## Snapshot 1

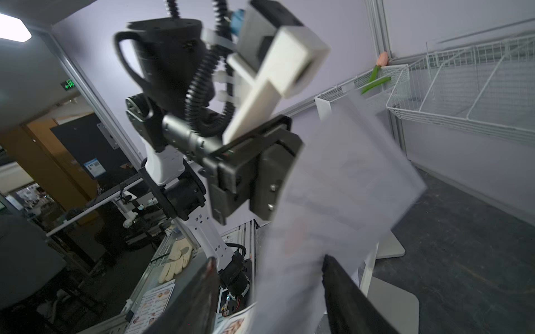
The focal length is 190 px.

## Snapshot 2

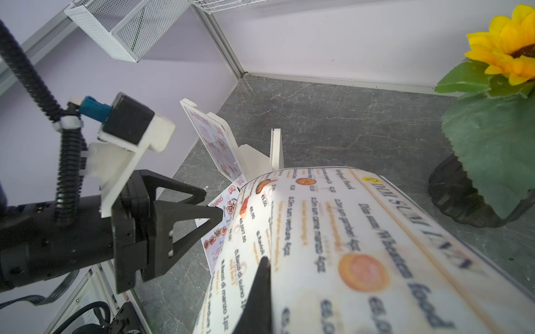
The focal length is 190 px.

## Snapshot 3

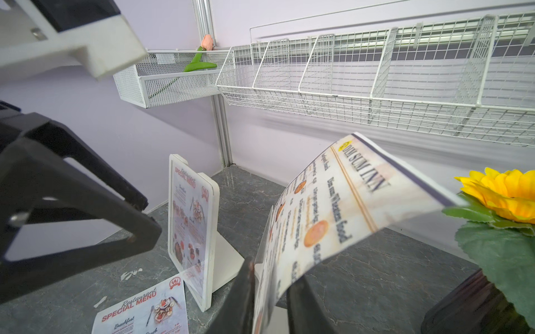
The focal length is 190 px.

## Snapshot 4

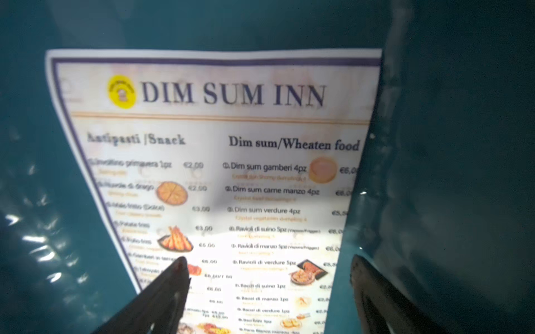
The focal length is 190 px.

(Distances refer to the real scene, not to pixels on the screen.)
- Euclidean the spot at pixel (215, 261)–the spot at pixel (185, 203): 4.5 cm.
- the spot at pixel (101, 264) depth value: 13.5 cm.
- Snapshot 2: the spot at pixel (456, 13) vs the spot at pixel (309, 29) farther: The spot at pixel (309, 29).
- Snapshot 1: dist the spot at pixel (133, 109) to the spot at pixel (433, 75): 73.1 cm.
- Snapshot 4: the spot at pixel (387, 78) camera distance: 8.1 cm.
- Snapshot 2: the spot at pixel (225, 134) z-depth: 30.3 cm.
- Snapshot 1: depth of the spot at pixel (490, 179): 51.0 cm.
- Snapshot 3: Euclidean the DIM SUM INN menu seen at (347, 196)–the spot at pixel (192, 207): 27.7 cm.
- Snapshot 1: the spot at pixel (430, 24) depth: 49.6 cm.
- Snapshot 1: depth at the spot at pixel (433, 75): 53.7 cm.
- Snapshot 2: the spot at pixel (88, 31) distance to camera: 39.8 cm.
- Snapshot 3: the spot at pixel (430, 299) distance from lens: 32.2 cm.
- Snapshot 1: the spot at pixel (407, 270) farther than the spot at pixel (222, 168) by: 32.9 cm.
